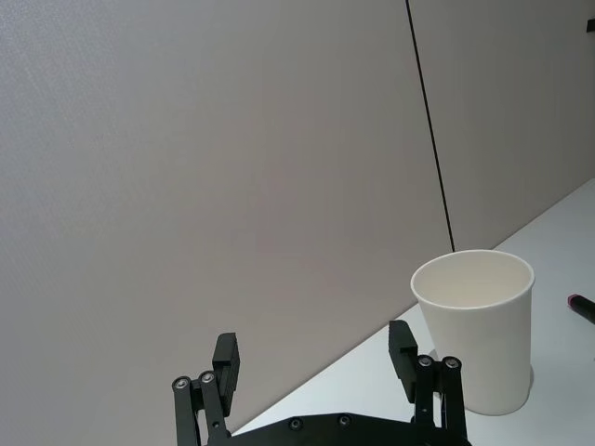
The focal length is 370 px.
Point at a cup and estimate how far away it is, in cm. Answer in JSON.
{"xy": [474, 325], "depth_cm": 26.4}
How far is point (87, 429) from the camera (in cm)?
29.8
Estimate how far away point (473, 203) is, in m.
0.510
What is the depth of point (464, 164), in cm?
49.0
